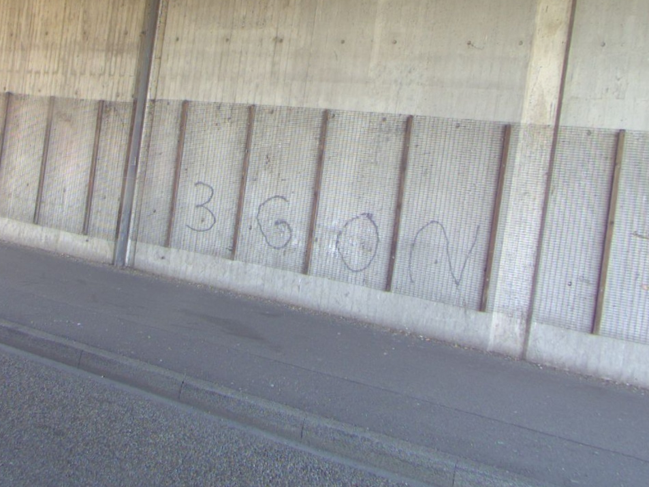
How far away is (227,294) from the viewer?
873 cm

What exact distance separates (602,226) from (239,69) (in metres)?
4.67

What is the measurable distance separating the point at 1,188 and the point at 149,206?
123 inches

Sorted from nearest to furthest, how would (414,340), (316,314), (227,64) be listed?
(414,340)
(316,314)
(227,64)

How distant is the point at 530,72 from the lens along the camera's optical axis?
7.64m

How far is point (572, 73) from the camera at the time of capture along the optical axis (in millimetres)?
7483

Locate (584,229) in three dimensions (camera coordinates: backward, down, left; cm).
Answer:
(-745, -16, -261)

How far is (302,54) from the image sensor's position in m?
8.60

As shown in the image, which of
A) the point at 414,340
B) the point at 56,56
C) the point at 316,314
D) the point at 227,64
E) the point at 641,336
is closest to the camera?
the point at 641,336

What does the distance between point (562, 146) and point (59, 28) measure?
7534mm

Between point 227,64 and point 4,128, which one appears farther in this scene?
point 4,128

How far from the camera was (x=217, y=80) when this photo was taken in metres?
9.06

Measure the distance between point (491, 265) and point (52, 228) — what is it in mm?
6547

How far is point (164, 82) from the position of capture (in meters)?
9.34

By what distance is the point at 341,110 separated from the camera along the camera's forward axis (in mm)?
8381

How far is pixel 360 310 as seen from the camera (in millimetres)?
8310

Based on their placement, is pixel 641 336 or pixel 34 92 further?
pixel 34 92

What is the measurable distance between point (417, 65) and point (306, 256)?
2582mm

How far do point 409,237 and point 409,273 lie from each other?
0.40 metres

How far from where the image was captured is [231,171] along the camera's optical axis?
8967 millimetres

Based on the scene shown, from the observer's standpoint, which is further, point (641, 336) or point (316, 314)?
point (316, 314)

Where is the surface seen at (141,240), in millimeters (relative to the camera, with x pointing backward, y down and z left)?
(-9483, -38, 2657)

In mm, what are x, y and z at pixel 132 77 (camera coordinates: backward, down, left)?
(-9563, -2363, 2849)
